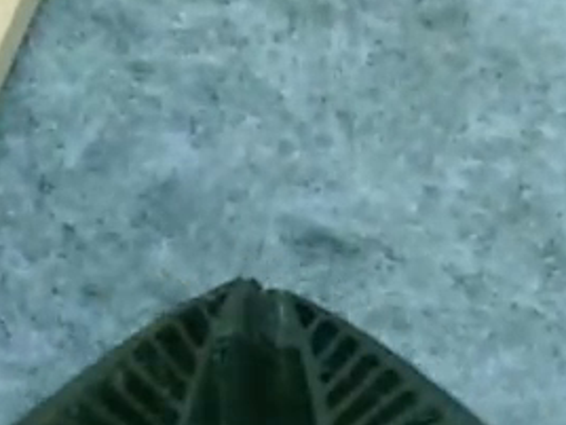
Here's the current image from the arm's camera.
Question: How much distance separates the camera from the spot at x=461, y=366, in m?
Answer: 0.144 meters

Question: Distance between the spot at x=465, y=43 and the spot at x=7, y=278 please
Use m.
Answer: 0.078 meters

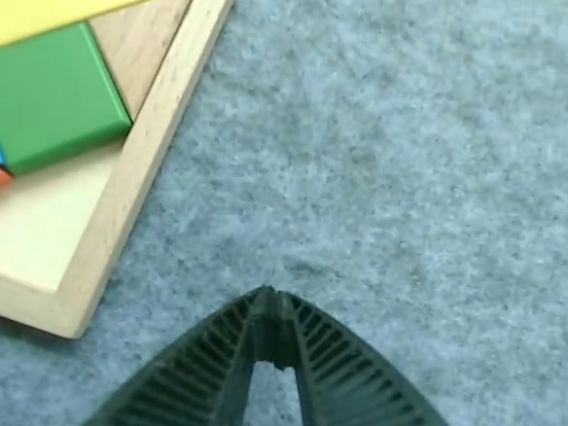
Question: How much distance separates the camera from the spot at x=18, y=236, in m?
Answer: 0.135 meters

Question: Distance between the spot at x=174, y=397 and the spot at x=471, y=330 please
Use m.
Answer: 0.098 meters

